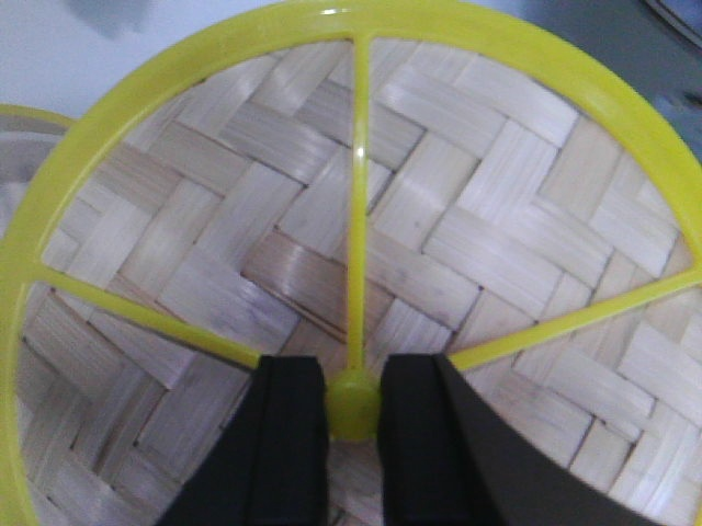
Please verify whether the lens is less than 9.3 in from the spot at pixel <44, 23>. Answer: nope
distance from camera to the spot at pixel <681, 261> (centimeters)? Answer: 14.5
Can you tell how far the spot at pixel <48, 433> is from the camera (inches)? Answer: 5.2
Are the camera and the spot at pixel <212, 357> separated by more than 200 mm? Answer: nope
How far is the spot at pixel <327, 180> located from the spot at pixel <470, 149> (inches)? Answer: 1.5
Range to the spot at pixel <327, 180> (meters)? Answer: 0.138
